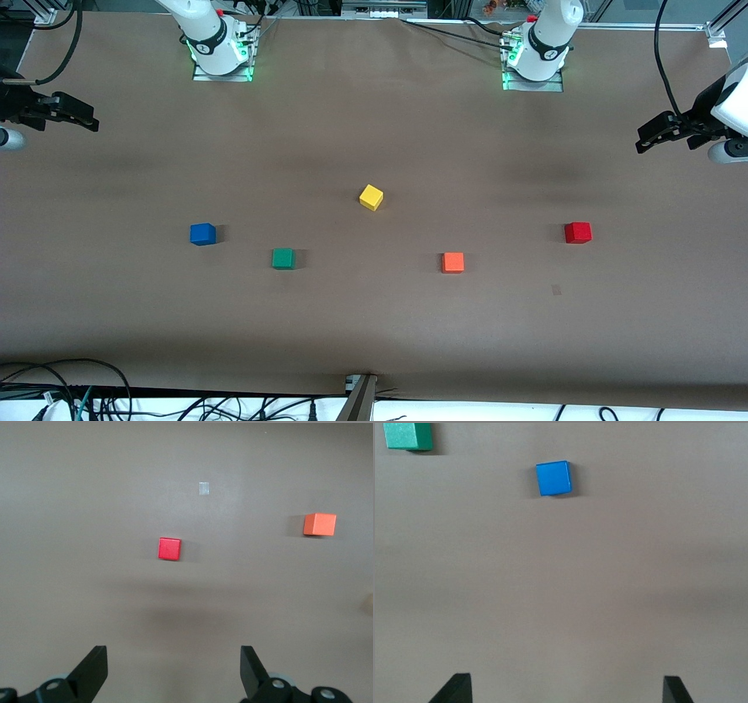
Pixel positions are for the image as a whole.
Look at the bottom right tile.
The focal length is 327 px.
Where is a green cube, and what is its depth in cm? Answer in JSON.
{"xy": [406, 431], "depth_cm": 49.2}
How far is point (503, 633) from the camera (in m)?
0.645
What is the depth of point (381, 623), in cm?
63.8
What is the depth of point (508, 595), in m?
0.623
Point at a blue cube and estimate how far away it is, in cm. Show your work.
Pixel: (554, 477)
Opposite edges: (538, 481), (571, 476)
Span in pixels = √((571 − 538)² + (481 − 476)²) = 33 px
Physical span ≈ 5.4 cm
Depth = focal length × physical span ÷ span in pixels = 327 × 5.4 ÷ 33 = 53.5 cm
